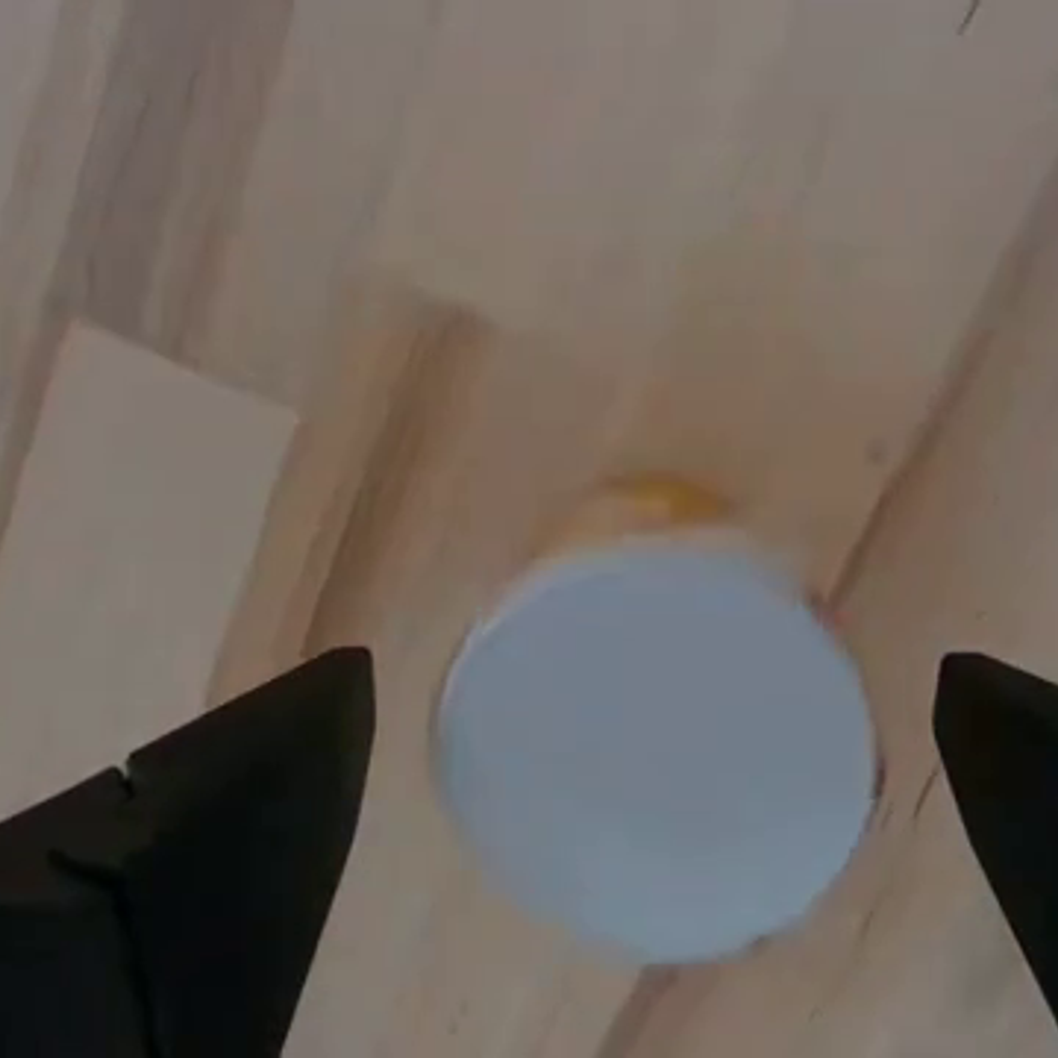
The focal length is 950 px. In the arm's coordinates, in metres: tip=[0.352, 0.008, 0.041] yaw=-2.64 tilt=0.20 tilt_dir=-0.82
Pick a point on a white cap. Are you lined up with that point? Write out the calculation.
White cap: pixel (656, 745)
Spot straight below the gripper: (671, 701)
Error right in the image ≈ -0.002 m
Error up in the image ≈ 0.000 m
Image right, in the arm's axes = (cos(yaw), sin(yaw)) = (cos(-2.64), sin(-2.64)) = (-0.877, -0.481)
Image up, in the arm's axes = (-sin(yaw), cos(yaw)) = (0.481, -0.877)
Move = error right · image right + error up · image up = -0.002 · (-0.877, -0.481) + 0.000 · (0.481, -0.877) = (0.002, 0.001) m
Target = tip + move = (0.352, 0.008) + (0.002, 0.001) = (0.354, 0.009) m
Length of the move = √(0.002² + 0.001²) = 0.002 m
Lined up (within 0.02 m)? 0.002 < 0.02, so yes
